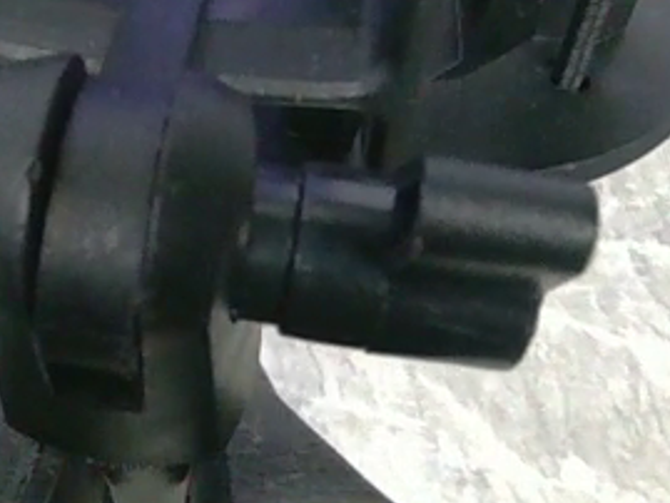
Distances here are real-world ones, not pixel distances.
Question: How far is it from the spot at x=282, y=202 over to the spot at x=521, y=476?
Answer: 29.1 cm.

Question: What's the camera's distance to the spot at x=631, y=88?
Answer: 10.1 cm.

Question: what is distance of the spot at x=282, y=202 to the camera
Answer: 6.8 cm.

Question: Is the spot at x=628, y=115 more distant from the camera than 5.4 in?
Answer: No.

